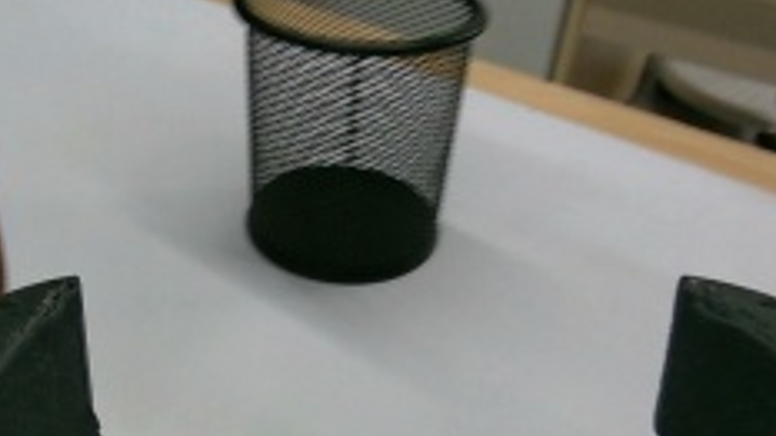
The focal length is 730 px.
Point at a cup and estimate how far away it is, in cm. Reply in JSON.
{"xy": [334, 134], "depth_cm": 24.6}
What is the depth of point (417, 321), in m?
0.269
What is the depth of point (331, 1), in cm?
28.8
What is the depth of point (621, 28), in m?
1.380
